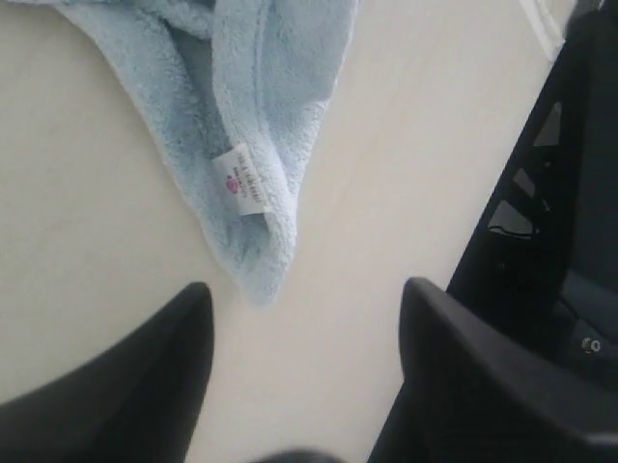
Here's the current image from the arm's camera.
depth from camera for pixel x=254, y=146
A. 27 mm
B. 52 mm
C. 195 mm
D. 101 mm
C
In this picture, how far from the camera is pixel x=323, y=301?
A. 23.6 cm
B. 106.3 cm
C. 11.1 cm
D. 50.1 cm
A
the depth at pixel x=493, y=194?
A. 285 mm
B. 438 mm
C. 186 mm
A
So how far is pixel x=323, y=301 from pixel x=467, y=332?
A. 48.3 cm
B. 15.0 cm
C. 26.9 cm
B
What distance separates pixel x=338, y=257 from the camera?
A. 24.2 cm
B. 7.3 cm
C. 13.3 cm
A
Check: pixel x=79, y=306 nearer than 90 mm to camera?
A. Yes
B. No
B
